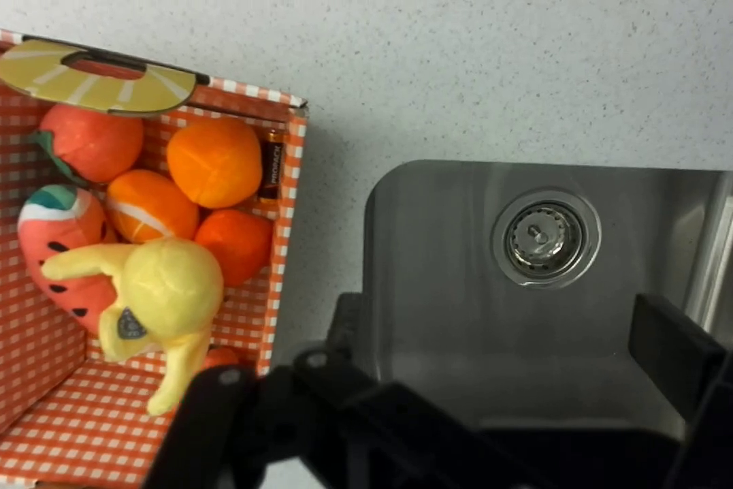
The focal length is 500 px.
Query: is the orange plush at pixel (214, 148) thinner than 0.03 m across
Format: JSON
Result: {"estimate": false}
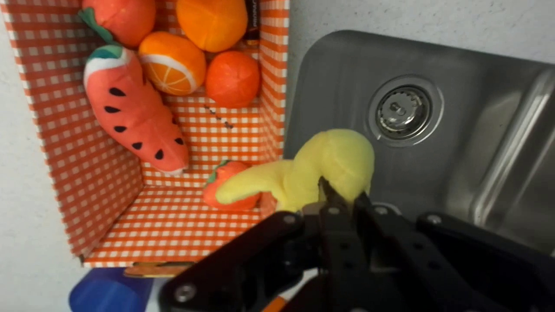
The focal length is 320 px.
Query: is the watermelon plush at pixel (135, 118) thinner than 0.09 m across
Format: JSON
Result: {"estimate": true}
